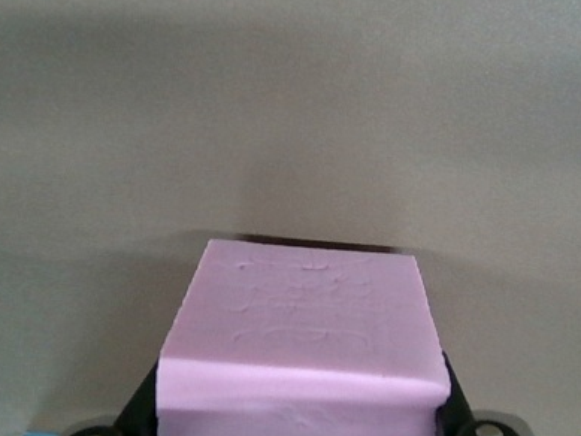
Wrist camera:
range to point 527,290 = 18.5 centimetres
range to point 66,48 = 17.0 centimetres
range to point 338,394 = 12.2 centimetres
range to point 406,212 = 17.9 centimetres
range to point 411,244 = 18.2 centimetres
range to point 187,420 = 12.6 centimetres
